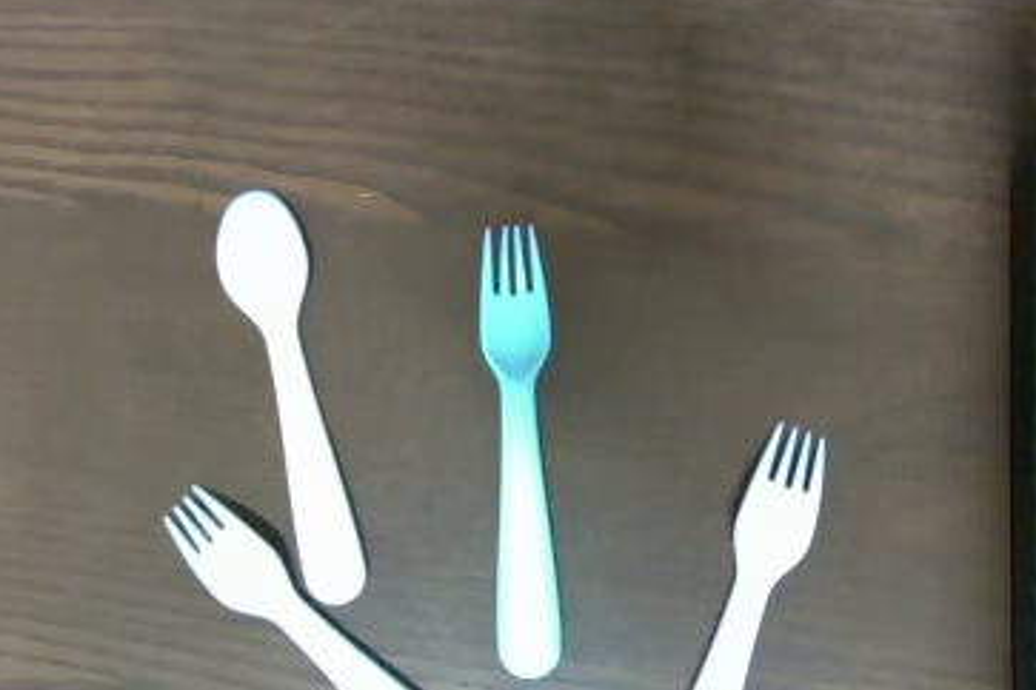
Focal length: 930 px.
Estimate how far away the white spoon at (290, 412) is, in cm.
35.3
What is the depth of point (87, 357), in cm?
35.4
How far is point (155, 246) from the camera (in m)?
0.357
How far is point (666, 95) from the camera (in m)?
0.350
